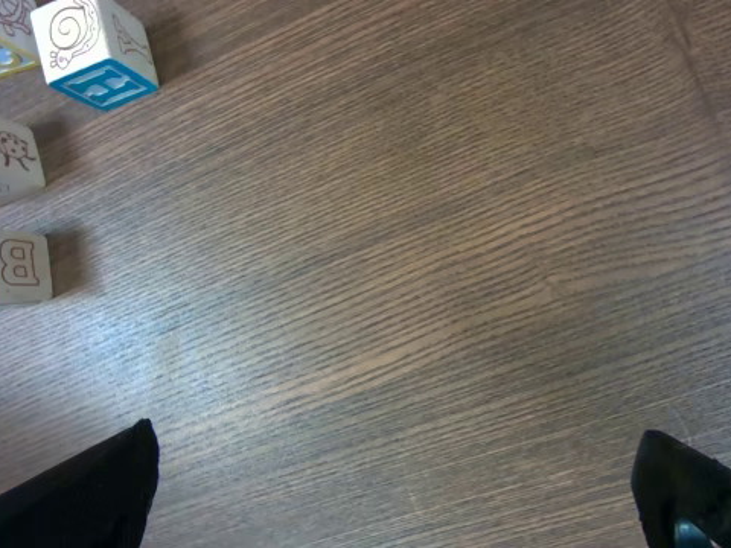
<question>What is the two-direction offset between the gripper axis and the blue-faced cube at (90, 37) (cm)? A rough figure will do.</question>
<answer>Move 12 cm to the left and 8 cm up.</answer>
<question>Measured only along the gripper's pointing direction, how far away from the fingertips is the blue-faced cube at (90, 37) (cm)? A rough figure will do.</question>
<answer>14 cm more.</answer>
